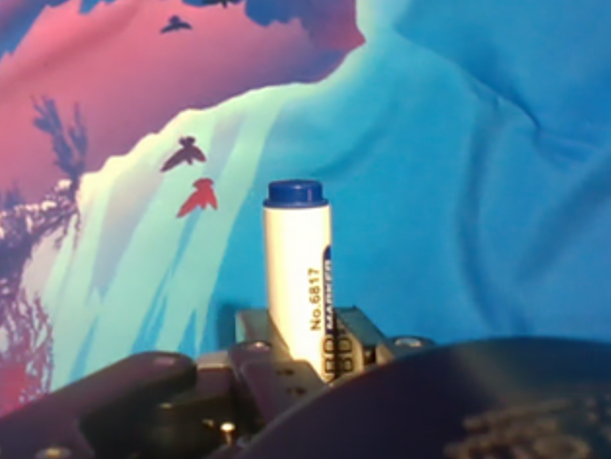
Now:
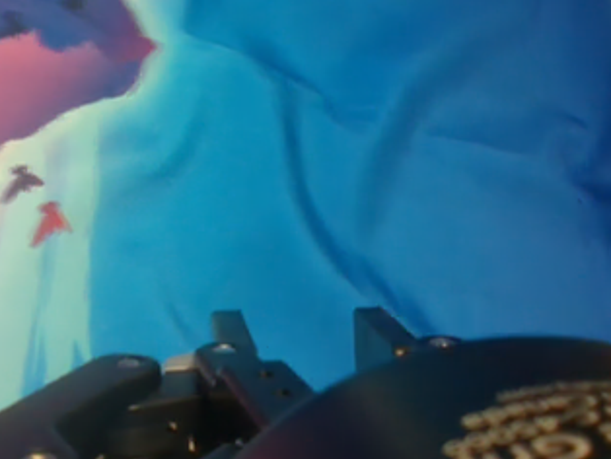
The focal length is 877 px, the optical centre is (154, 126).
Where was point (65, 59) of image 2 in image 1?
[267, 34]
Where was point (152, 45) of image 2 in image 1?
[362, 37]
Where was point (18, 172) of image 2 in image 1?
[185, 143]
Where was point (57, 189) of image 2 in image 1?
[216, 167]
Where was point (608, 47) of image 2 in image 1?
out of view
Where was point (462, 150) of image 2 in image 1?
out of view
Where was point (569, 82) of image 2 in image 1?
out of view
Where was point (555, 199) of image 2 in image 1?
out of view
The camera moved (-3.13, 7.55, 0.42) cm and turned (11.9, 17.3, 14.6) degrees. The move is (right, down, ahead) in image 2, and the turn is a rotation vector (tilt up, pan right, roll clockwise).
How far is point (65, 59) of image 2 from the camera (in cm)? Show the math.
Match in image 1: (267, 34)
Lens distortion: small
Corrected for the turn = (267, 34) rotated by (-11.9, -17.3, -14.6) degrees = (-2, 225)
Disparity in y = 225 - 59 = 166 px
Pixels from centre = 225 - 126 = 99 px
Depth = (focal length * move down - pixels from centre * move ahead) / disparity = (877 * 7.55 - 99 * 0.42) / 166 = (6621.35 - 41.58) / 166 = 6579.77 / 166 = 39.6 cm
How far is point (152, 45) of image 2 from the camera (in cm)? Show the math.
Match in image 1: (362, 37)
Lens distortion: small
Corrected for the turn = (362, 37) rotated by (-11.9, -17.3, -14.6) degrees = (90, 204)
Disparity in y = 204 - 45 = 159 px
Pixels from centre = 204 - 126 = 78 px
Depth = (focal length * move down - pixels from centre * move ahead) / disparity = (877 * 7.55 - 78 * 0.42) / 159 = (6621.35 - 32.76) / 159 = 6588.59 / 159 = 41.4 cm
